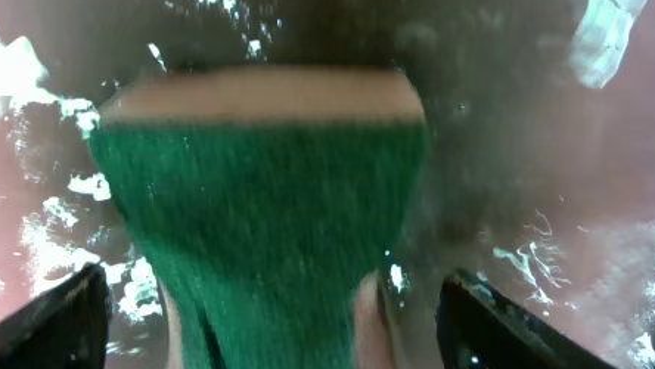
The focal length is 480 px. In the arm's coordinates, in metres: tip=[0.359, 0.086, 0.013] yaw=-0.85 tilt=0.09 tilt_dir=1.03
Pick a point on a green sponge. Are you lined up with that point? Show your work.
Green sponge: at (261, 220)
Spot straight below the gripper: (270, 292)
Gap right in the image ≈ -0.001 m
Gap up in the image ≈ 0.021 m
Image right, in the arm's axes = (cos(yaw), sin(yaw)) = (cos(-0.85), sin(-0.85)) = (0.660, -0.751)
Image up, in the arm's axes = (-sin(yaw), cos(yaw)) = (0.751, 0.660)
Move = gap right * image right + gap up * image up = -0.001 * (0.660, -0.751) + 0.021 * (0.751, 0.660) = (0.015, 0.015) m
Target = tip + move = (0.359, 0.086) + (0.015, 0.015) = (0.374, 0.101) m
Distance to move = sqrt(0.015^2 + 0.015^2) = 0.021 m
Lined up (within 0.02 m)? 0.021 >= 0.02, so no
